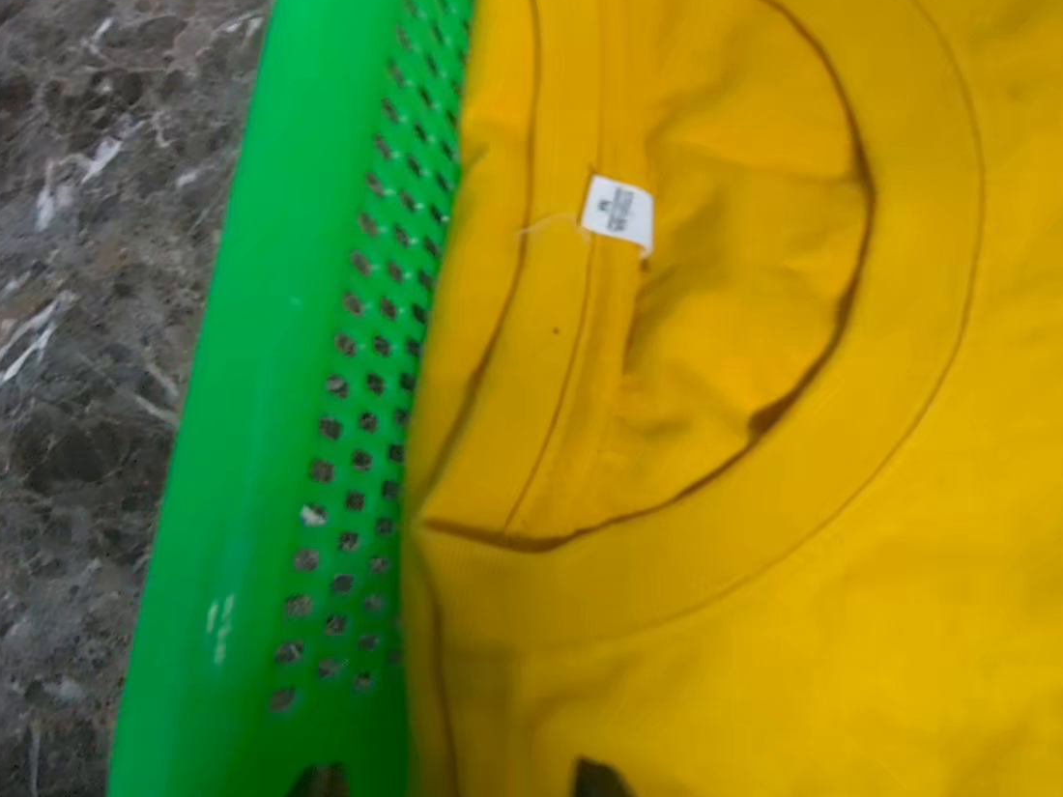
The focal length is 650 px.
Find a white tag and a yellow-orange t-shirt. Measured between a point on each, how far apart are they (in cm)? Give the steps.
White tag: pixel (618, 207), depth ~ 14.8 cm
Yellow-orange t-shirt: pixel (908, 500), depth ~ 13.2 cm
Difference across the image ~ 8.2 cm
Depth difference = 14.8 - 13.2 = 1.6 cm
Total distance = sqrt(difference across the image**2 + depth difference**2) = sqrt(8.2**2 + 1.6**2) = 8.4 cm
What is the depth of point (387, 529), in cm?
13.3
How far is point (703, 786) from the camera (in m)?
0.13
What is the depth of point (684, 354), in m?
0.14
